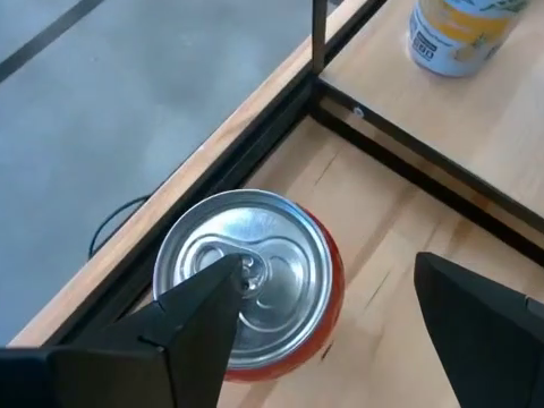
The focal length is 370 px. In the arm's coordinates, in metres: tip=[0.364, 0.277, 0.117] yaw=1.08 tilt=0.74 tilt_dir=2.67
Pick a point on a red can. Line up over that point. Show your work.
Red can: pixel (256, 290)
Going straight down, the gripper lands at: (323, 306)
Error right in the picture ≈ -0.022 m
Error up in the picture ≈ -0.005 m, after correcting for the viewing angle (in raw pixels, the point is above the landing spot)
Picture right, in the arm's axes = (cos(yaw), sin(yaw)) = (cos(1.08), sin(1.08)) = (0.471, 0.882)
Picture up, in the arm's axes = (-sin(yaw), cos(yaw)) = (-0.882, 0.471)
Move = error right * picture right + error up * picture up = -0.022 * (0.471, 0.882) + (-0.005) * (-0.882, 0.471) = (-0.006, -0.022) m
Goal = tip + move = (0.364, 0.277) + (-0.006, -0.022) = (0.358, 0.255) m
Distance to move = sqrt((-0.006)^2 + (-0.022)^2) = 0.023 m
Already lined up (within 0.02 m)? 0.023 >= 0.02, so no
